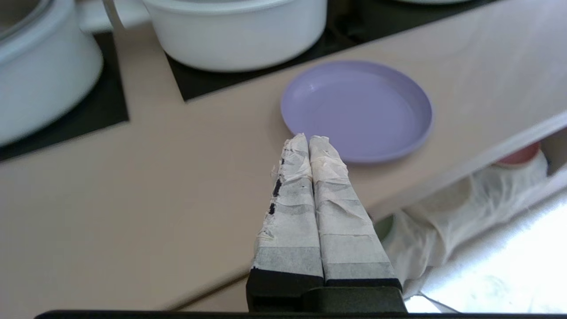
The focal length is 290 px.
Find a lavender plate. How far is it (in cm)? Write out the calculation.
Location: (353, 101)
Endpoints: (298, 76), (422, 144)
Size in pixels = sqrt((422 - 298)**2 + (144 - 76)**2) = 141 px
Physical size ~ 20.2 cm
Depth = focal length * physical size / size in pixels = 290 * 20.2 / 141 = 41.5 cm
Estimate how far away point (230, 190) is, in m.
0.342
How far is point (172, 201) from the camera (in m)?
0.336
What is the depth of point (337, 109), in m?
0.414
